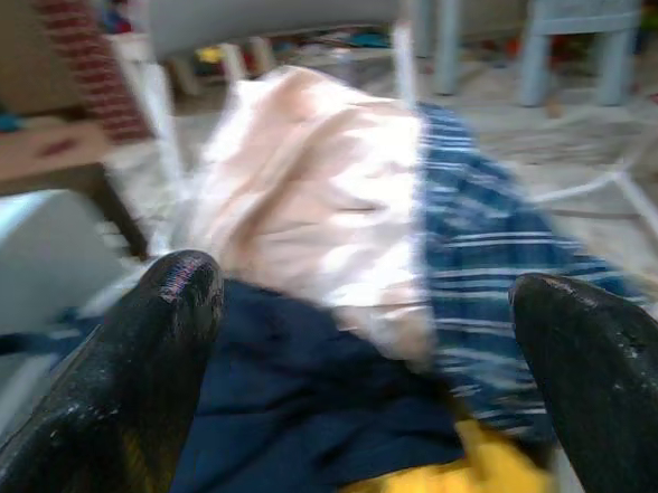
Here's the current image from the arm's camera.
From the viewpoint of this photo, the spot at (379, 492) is 0.231m away.
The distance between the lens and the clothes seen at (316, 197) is 0.287m.
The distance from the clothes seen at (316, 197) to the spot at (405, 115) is 0.075m.
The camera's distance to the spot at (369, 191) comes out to 0.271m.
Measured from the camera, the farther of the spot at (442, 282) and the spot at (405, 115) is the spot at (405, 115).
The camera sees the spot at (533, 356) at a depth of 0.090m.
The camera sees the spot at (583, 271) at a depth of 0.201m.
